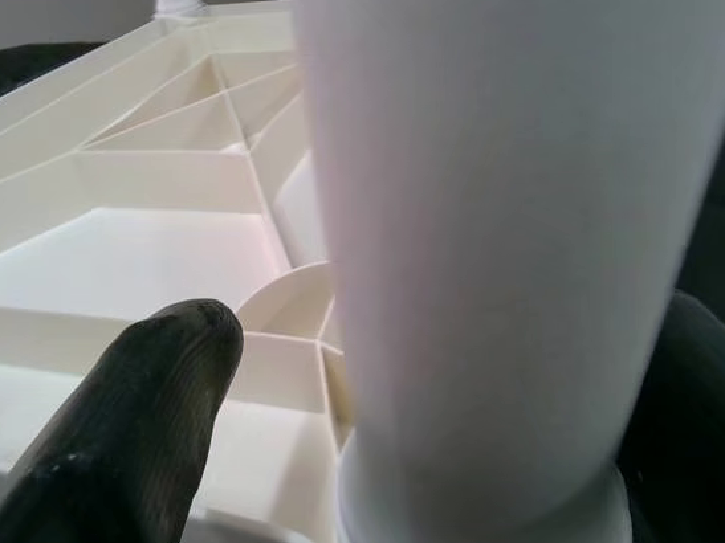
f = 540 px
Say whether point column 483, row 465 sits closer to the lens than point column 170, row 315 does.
yes
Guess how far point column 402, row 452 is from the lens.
66 millimeters
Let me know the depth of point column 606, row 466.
68 millimeters
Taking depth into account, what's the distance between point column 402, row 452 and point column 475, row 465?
9 millimeters
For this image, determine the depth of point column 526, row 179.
48 millimeters
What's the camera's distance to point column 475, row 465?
61 millimeters
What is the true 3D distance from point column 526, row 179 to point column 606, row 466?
42 millimeters
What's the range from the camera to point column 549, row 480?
63 millimeters
